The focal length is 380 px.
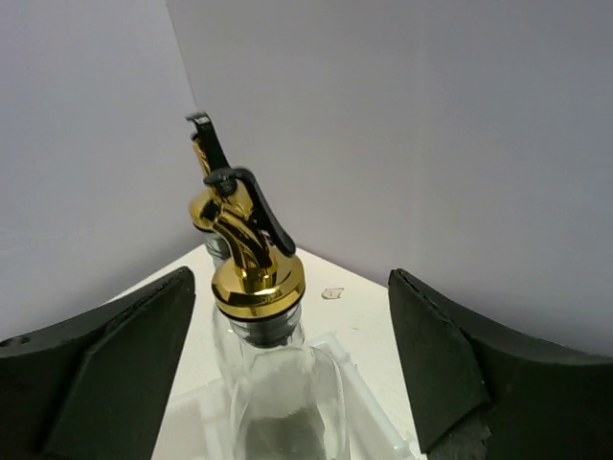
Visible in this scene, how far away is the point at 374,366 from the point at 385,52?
1.077ft

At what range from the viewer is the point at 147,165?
1.927 ft

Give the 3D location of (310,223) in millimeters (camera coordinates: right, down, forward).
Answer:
(6, -18, 579)

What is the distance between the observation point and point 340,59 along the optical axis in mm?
413

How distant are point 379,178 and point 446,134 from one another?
10.1 cm

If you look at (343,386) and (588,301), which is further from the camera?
(588,301)

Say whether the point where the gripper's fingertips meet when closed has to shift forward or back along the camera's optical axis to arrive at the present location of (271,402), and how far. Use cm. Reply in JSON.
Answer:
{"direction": "forward", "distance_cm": 1.9}

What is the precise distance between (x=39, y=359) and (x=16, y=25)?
53.7 centimetres

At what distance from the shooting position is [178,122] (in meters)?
0.604

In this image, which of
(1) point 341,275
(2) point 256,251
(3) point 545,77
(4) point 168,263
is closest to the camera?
(2) point 256,251

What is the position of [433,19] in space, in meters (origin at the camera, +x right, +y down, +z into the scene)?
(0.113, -0.194, 0.333)

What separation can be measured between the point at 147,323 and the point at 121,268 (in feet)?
1.823

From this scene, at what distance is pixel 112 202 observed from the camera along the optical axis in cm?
56.4

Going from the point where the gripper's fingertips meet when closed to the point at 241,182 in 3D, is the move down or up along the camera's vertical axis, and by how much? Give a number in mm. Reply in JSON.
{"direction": "up", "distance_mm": 34}

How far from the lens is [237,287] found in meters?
0.135

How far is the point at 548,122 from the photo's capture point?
0.314 m

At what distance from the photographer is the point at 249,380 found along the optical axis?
167 millimetres

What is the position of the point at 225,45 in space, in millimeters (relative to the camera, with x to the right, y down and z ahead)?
(-111, -260, 510)

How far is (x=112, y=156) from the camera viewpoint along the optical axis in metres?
0.546

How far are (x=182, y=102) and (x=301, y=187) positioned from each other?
243 mm

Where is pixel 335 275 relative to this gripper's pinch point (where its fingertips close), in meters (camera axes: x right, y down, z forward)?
(0.048, 0.040, 0.391)

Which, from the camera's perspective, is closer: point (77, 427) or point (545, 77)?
point (77, 427)

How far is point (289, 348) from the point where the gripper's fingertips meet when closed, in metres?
0.031

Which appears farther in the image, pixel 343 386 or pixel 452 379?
pixel 343 386

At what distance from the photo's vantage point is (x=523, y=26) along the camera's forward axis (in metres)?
0.293

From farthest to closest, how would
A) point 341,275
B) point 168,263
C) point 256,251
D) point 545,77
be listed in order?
1. point 168,263
2. point 341,275
3. point 545,77
4. point 256,251

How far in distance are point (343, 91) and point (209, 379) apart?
0.361m
